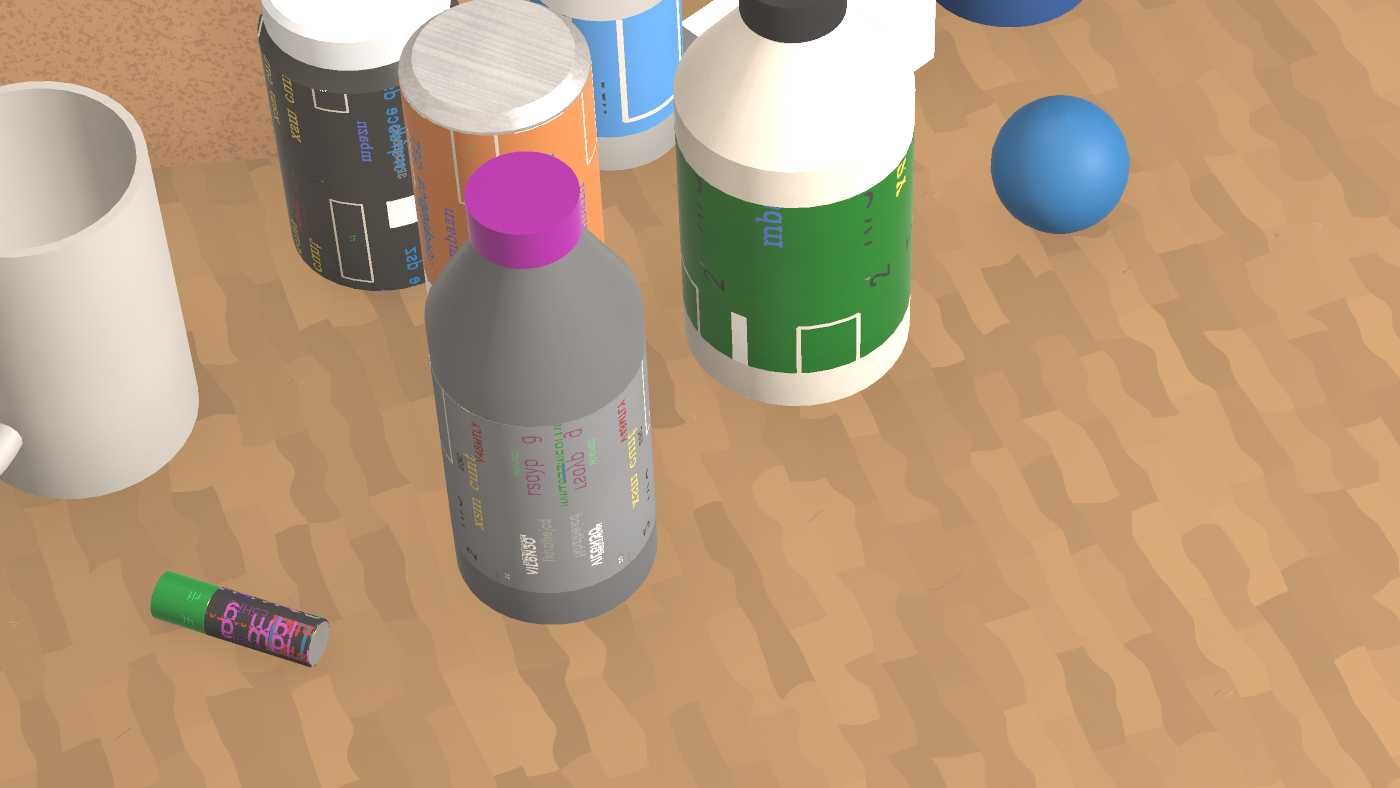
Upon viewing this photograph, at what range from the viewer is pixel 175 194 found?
1.109 metres

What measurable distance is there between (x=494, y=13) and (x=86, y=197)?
0.146 metres

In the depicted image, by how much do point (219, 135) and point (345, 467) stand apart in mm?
137

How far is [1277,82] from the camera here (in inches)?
44.37

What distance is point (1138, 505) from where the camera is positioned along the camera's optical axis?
1014mm

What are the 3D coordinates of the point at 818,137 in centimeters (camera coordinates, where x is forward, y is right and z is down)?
(96.6, 3.3, -7.1)

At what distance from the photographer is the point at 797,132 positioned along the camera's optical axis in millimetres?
965

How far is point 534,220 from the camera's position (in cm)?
89.4

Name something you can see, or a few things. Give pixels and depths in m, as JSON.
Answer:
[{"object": "bottle", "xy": [542, 400], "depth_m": 0.918}]

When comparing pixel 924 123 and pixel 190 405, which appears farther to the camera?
pixel 924 123

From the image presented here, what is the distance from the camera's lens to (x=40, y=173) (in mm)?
1017

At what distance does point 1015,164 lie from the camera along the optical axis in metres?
1.061

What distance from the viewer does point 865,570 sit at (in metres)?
1.002

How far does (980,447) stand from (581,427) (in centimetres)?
15.2

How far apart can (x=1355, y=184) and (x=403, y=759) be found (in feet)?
1.178

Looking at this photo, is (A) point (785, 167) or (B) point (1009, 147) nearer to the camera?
(A) point (785, 167)

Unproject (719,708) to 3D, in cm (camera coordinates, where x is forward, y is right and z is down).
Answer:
(97.2, 0.5, 8.8)

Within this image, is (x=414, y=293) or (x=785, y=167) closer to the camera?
(x=785, y=167)
